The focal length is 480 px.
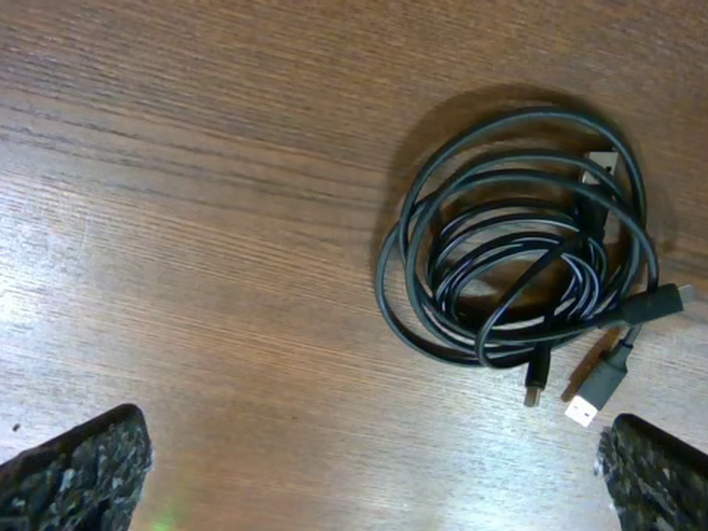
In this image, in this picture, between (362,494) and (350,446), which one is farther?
(362,494)

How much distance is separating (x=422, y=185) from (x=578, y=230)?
2.51 inches

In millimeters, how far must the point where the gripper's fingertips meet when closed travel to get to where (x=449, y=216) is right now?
114

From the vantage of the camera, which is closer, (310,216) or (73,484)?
(73,484)

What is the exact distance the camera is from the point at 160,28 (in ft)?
0.540

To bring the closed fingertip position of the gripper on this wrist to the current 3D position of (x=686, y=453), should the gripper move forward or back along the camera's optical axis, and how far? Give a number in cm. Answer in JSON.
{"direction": "back", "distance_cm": 2.3}

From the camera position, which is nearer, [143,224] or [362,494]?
[143,224]

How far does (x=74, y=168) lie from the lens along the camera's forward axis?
192 millimetres

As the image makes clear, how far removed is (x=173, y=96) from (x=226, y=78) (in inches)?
0.82

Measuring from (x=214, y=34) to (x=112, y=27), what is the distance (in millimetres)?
34

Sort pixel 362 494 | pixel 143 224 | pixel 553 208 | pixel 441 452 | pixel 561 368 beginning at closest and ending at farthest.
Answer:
pixel 553 208 → pixel 143 224 → pixel 561 368 → pixel 441 452 → pixel 362 494

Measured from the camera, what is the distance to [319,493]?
284 millimetres

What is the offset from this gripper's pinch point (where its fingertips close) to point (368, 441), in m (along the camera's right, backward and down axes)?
(0.002, -0.165, 0.062)

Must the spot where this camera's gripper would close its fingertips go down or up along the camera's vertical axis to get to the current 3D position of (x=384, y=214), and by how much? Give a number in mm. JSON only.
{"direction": "up", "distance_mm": 54}

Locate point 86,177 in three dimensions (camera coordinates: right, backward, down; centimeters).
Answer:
(-10.4, -19.3, -3.4)

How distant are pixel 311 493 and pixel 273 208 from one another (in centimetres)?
18.2

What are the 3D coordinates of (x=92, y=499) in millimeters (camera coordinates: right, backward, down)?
(-42, -80, 38)

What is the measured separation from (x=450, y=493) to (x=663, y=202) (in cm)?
19.9

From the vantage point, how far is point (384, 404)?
0.246m

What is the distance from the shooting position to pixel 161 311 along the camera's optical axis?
223 mm

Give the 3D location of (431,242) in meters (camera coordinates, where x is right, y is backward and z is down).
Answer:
(0.032, -0.195, -0.009)

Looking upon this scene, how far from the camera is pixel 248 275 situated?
0.211 metres

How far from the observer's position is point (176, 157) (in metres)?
0.187

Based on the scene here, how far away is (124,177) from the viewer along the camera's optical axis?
0.192 metres

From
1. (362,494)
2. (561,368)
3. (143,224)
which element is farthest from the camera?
(362,494)

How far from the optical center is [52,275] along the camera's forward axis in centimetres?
21.7

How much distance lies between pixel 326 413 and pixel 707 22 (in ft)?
0.753
